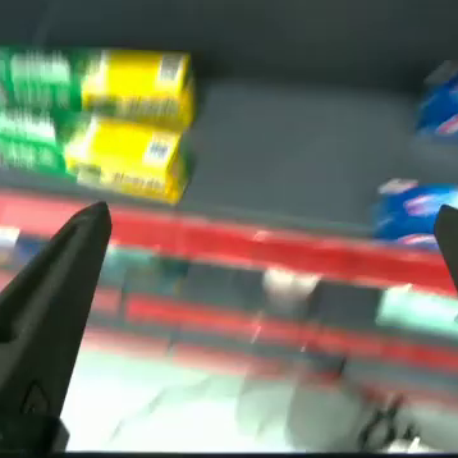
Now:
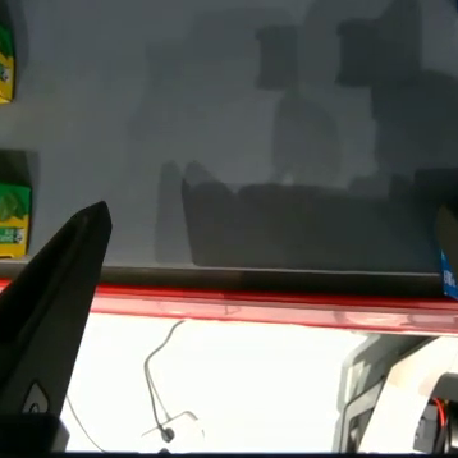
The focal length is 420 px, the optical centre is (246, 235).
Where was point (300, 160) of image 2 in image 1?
[342, 175]
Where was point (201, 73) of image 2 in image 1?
[296, 130]
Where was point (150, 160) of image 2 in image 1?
[263, 163]
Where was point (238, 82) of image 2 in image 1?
[315, 137]
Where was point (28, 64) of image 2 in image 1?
[202, 109]
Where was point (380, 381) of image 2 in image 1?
out of view
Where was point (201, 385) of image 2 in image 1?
out of view
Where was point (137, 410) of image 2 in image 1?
out of view
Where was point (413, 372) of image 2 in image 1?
out of view
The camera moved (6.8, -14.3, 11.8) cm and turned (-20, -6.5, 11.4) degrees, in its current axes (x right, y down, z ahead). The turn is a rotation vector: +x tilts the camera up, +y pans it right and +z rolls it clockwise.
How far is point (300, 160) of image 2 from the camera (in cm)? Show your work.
Match in image 1: (342, 175)
Lens distortion: small
Without the rotation = (342, 175) rotated by (20, 6.5, -11.4) degrees = (378, -21)
Parallax in y = -21 − 160 = -181 px
Pixels from centre = -21 − 235 = -256 px
Depth = (focal length × move down − pixels from centre × move ahead) / parallax = (420 × (-14.3) − (-256) × 11.8) / (-181) = (-6006 − (-3020.8)) / (-181) = -2985.2 / (-181) = 16.5 cm
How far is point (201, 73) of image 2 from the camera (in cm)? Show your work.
Match in image 1: (296, 130)
Lens distortion: small
Without the rotation = (296, 130) rotated by (20, 6.5, -11.4) degrees = (316, -67)
Parallax in y = -67 − 73 = -140 px
Pixels from centre = -67 − 235 = -302 px
Depth = (focal length × move down − pixels from centre × move ahead) / parallax = (420 × (-14.3) − (-302) × 11.8) / (-140) = (-6006 − (-3563.6)) / (-140) = -2442.4 / (-140) = 17.4 cm
